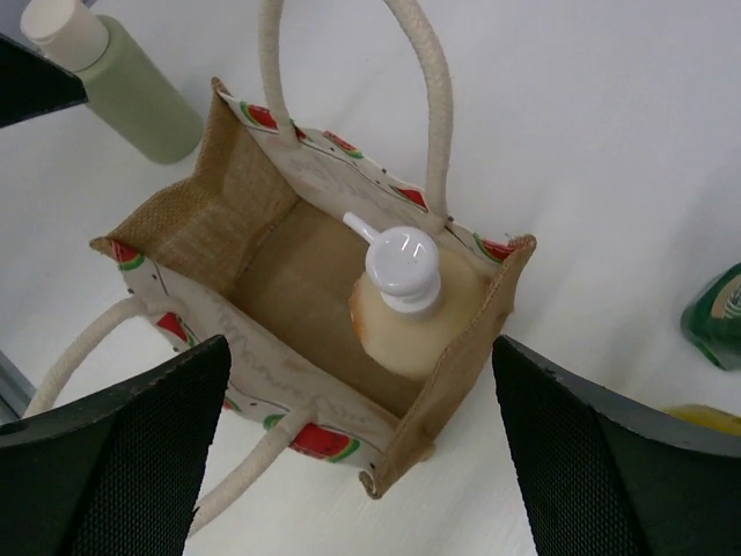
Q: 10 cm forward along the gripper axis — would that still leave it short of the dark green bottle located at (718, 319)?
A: No
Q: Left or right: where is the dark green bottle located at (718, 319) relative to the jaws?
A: Right
